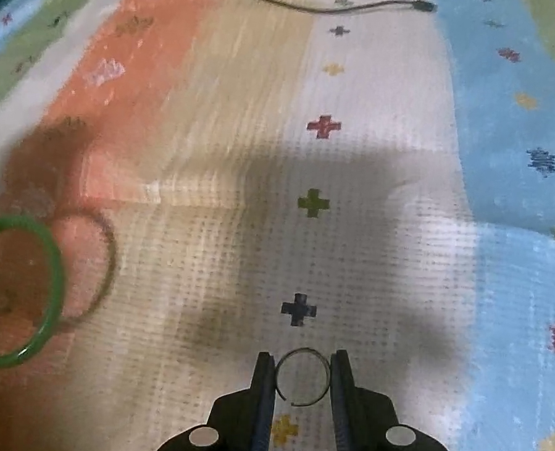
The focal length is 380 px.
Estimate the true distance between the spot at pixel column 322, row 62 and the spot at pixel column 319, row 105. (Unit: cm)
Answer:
4.7 cm
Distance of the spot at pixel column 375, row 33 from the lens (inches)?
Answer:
10.7 in
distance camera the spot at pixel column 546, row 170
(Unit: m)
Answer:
0.196 m
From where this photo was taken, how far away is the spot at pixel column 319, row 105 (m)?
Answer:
0.234 m
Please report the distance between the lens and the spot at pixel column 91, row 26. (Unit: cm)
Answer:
32.7 cm
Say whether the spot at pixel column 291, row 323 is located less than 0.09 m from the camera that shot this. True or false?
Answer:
false
